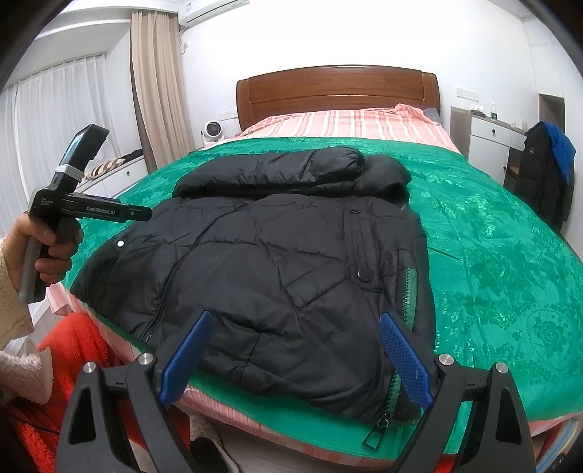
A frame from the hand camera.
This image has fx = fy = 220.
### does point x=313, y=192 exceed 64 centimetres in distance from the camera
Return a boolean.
False

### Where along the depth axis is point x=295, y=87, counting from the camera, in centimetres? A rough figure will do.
Point x=295, y=87 is at a depth of 169 centimetres.

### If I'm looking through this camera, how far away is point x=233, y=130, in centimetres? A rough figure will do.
As far as I can tell, point x=233, y=130 is 218 centimetres from the camera.

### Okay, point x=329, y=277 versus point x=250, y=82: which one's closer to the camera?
Depth-wise, of point x=329, y=277 and point x=250, y=82, the nearer is point x=329, y=277.

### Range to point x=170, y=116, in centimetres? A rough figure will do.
The camera's distance to point x=170, y=116 comes out to 193 centimetres.

